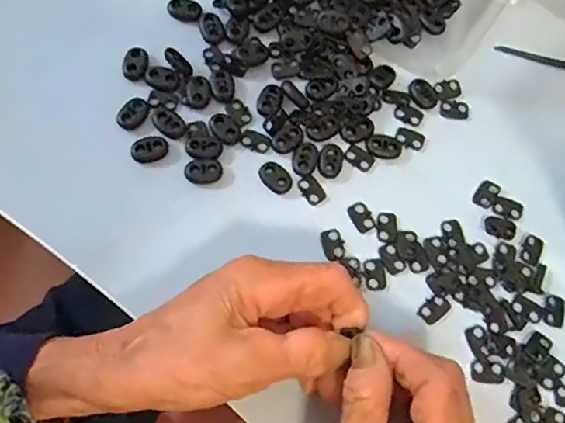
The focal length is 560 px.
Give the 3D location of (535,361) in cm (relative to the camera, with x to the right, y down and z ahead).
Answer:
(14.1, 8.4, 31.3)

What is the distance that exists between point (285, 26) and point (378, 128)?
0.091m

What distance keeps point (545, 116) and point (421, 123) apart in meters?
0.083

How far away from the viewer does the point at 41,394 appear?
0.260 m

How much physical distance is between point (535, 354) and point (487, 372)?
0.098 feet

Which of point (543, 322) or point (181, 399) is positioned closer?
point (181, 399)

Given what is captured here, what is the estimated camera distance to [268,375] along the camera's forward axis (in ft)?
0.795

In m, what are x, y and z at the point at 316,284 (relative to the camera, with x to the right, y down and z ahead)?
(0.016, 0.034, 0.260)

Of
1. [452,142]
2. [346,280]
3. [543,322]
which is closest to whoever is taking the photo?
[346,280]

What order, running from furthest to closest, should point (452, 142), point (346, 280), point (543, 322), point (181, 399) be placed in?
point (452, 142)
point (543, 322)
point (346, 280)
point (181, 399)

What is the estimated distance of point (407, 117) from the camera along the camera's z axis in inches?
14.24

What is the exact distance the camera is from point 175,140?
34.0 cm

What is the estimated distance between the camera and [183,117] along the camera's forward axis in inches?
13.62

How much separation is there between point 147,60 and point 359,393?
0.239 metres

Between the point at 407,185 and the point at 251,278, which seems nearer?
the point at 251,278

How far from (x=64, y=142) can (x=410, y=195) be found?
537 mm

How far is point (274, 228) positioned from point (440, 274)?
3.96 inches

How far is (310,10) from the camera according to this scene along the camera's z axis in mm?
368

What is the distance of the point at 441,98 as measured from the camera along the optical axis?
1.202 ft

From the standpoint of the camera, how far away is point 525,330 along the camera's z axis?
319mm

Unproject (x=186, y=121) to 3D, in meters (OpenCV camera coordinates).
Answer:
(-0.059, -0.055, 0.345)

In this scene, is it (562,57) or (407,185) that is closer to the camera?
(407,185)

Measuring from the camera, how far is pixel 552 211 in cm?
34.4
